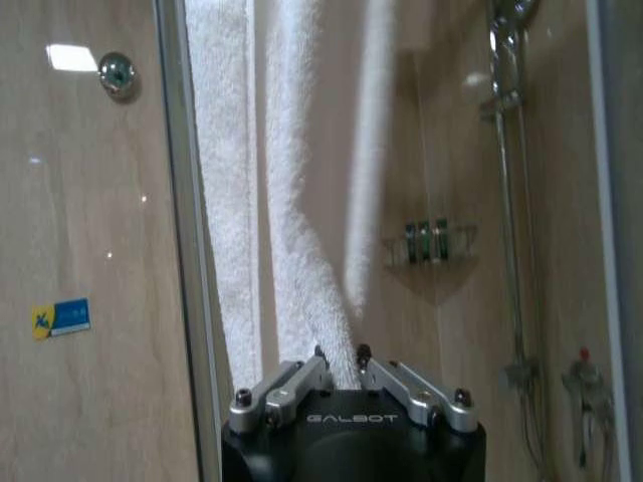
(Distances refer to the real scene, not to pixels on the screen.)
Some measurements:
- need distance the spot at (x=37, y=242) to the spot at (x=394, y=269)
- 1029mm.
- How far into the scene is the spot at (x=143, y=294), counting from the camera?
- 900mm.
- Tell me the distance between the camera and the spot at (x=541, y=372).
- 844mm.
